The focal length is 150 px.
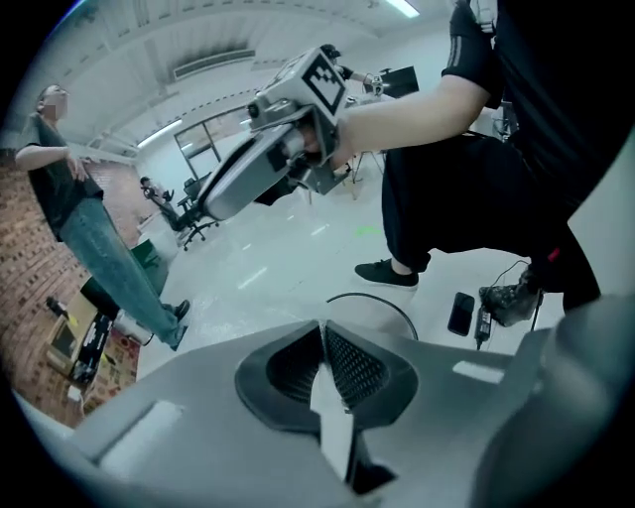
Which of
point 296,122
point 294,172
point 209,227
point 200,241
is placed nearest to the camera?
point 296,122

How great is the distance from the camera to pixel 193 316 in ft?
2.561

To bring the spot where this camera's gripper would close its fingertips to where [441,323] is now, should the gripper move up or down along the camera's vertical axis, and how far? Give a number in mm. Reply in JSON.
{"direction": "down", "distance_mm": 211}

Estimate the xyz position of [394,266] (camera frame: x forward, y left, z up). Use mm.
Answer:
(523, -278, -61)

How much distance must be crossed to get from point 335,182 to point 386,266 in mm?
476

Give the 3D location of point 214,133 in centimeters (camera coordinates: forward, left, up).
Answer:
(292.5, 282.7, 315.0)

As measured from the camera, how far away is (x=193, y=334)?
2.180 feet

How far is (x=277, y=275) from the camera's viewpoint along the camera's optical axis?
870mm

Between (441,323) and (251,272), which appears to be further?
(251,272)

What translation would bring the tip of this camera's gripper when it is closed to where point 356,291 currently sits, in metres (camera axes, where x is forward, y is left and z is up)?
(0.532, -0.156, -0.130)

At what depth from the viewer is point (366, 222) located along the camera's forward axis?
102.1 cm

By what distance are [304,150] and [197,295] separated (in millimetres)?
1307

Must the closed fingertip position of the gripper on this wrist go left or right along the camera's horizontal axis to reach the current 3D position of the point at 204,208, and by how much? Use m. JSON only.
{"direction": "left", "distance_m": 0.101}

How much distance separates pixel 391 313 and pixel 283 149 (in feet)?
1.989

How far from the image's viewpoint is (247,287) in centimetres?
86.1

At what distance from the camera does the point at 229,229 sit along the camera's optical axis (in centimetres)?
180.2

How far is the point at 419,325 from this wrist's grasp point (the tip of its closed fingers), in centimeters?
53.0

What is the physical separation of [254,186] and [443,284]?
2.386 ft

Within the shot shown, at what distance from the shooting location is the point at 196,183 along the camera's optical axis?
3.192 meters

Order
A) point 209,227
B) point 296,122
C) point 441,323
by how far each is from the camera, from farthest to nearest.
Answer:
point 209,227 → point 441,323 → point 296,122

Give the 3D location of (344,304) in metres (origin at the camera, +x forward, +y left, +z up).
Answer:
(0.611, -0.106, -0.230)

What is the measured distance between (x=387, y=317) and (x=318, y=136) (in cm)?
59.2

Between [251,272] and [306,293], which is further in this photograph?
[251,272]

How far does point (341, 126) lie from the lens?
15.6cm

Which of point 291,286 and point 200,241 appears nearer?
point 291,286

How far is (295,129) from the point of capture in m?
0.106

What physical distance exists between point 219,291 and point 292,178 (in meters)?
1.066
